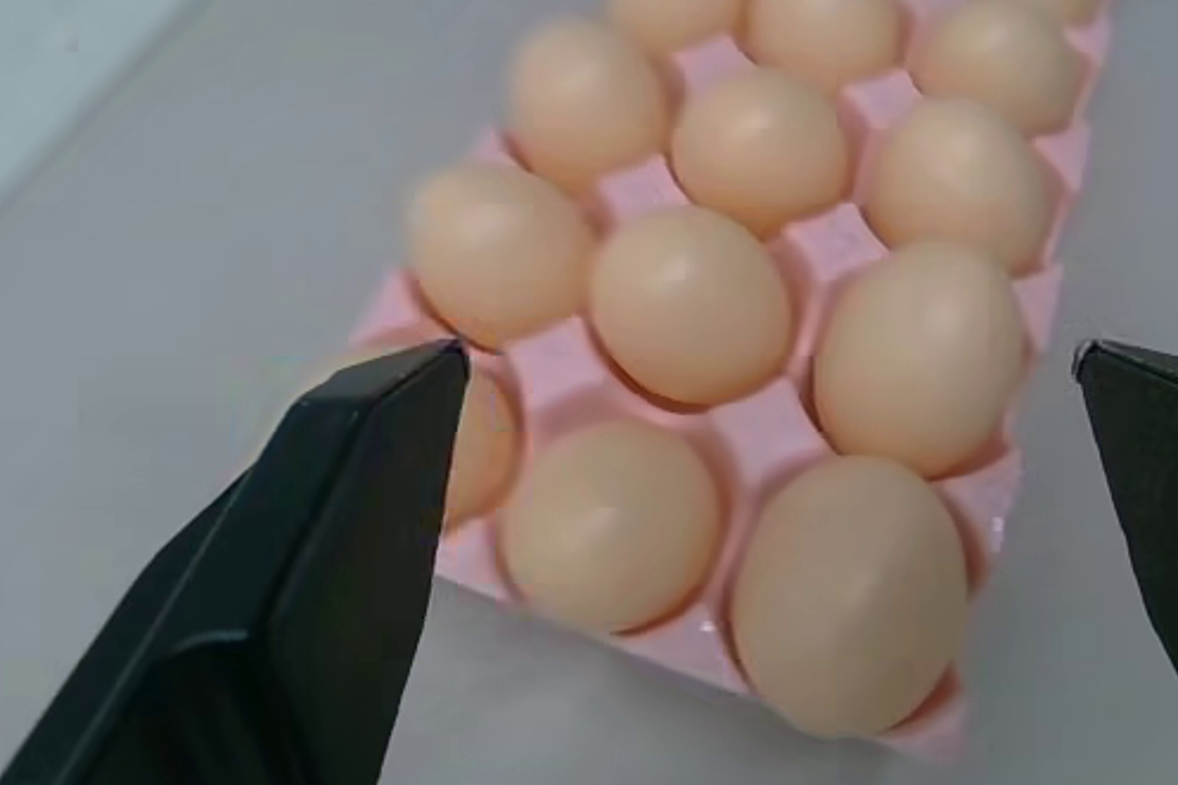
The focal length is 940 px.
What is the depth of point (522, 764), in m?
0.168
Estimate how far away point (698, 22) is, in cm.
23.4
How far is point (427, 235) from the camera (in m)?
0.186
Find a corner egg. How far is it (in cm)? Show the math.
Pixel: (849, 594)
Edge pixels: (848, 458), (848, 734)
Span in pixels = 734 - 458 = 276 px
True span: about 4.4 cm
Depth = focal length * true span / span in pixels = 940 * 4.4 / 276 = 15.0 cm
